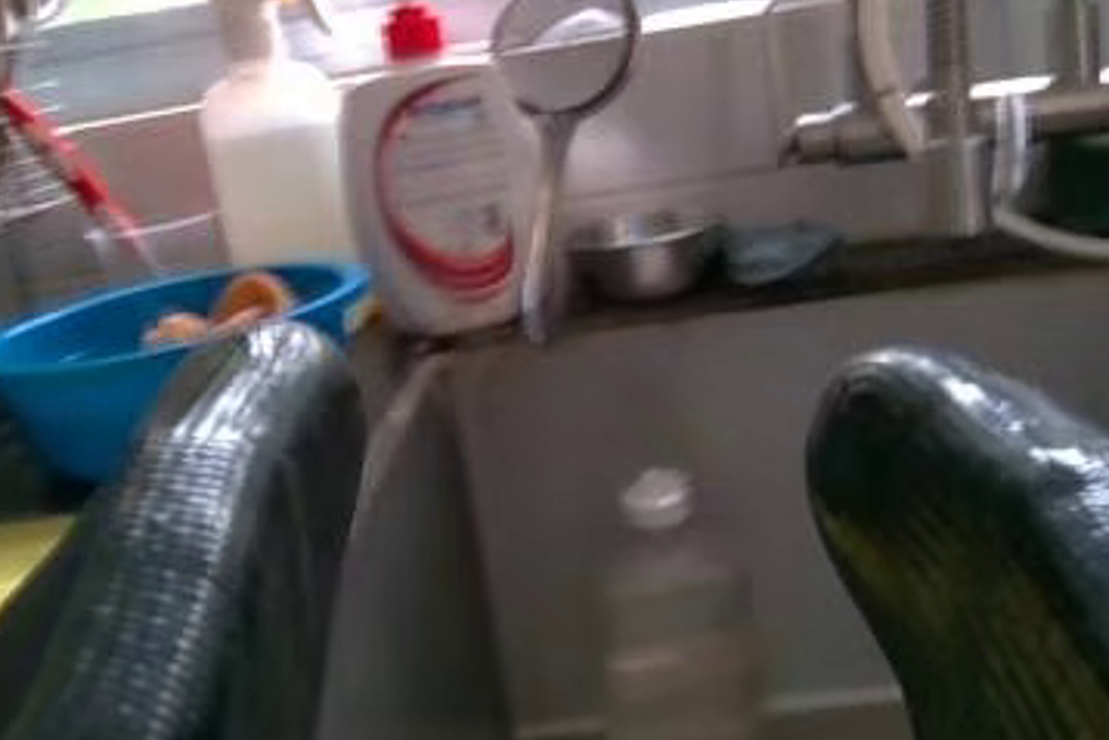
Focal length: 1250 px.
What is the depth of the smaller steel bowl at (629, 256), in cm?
61.2
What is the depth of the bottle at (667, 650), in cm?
60.4
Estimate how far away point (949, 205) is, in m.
0.41
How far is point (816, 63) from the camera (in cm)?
61.9
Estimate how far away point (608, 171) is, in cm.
65.1
